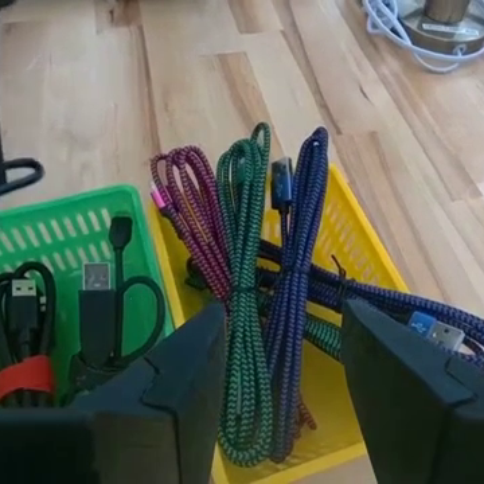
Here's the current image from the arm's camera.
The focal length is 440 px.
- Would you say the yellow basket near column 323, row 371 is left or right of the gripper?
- right
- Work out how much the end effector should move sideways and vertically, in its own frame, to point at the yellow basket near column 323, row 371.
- 3.2 cm to the right; 9.6 cm down
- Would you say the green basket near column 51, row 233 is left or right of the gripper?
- left
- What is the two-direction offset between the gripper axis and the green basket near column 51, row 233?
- 12.2 cm to the left; 2.5 cm down
